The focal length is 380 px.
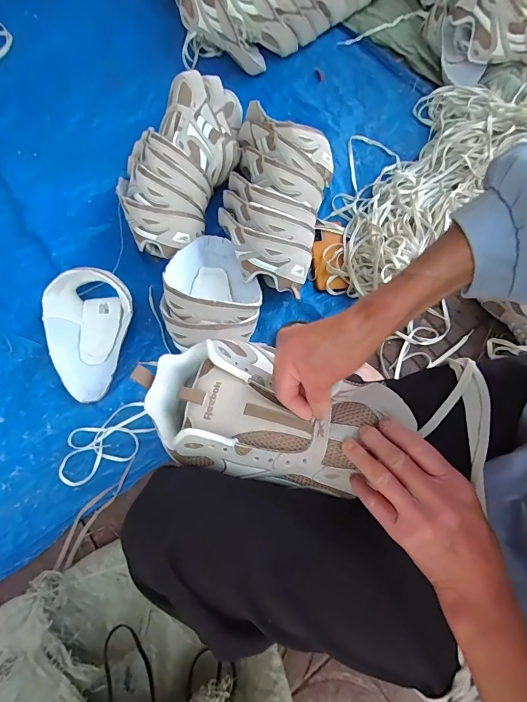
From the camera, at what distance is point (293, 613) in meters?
0.27

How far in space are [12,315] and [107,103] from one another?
58.9cm

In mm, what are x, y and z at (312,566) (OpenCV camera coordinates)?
(37, 162, 283)

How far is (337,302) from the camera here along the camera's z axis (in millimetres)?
765

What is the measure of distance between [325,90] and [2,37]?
845 millimetres

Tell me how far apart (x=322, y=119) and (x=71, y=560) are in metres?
1.05

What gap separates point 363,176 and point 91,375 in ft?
2.42

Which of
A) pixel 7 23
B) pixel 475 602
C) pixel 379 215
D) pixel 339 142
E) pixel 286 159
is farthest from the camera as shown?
pixel 7 23

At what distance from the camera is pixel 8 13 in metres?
1.01

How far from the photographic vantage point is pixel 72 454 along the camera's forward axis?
67.4 centimetres

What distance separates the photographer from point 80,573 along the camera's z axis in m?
0.58

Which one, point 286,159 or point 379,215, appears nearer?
point 286,159

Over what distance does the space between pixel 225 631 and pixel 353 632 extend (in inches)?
3.74

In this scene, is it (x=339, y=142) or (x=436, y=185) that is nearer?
(x=436, y=185)

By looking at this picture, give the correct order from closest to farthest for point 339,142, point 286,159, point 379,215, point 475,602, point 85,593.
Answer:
point 475,602 < point 85,593 < point 286,159 < point 379,215 < point 339,142

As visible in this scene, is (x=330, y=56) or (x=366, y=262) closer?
(x=366, y=262)

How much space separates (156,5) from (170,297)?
882mm

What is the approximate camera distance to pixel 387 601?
280 mm

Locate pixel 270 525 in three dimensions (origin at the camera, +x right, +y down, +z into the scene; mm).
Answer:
(5, 138, 297)

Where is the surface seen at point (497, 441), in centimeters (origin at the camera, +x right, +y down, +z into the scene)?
(20.7, 8.0, 33.2)

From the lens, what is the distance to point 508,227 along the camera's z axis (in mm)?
270

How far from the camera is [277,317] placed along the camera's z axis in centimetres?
76.1

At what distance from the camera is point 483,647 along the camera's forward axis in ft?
0.83
